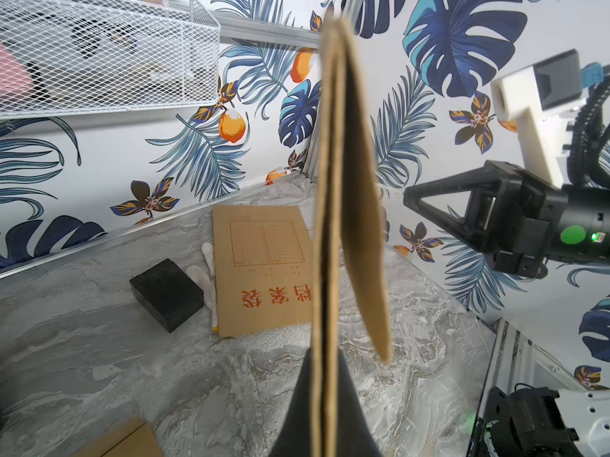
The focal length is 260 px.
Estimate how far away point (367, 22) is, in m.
0.69
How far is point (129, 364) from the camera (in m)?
0.39
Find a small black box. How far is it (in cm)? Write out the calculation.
Position in the image: (164, 288)
Edges: (146, 271), (189, 316)
Apparent size = √((189 - 146)² + (316 - 271)²) = 62 px
Real size ≈ 10.8 cm
Depth = focal length × real size / apparent size = 260 × 10.8 / 62 = 45.3 cm
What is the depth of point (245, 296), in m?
0.51
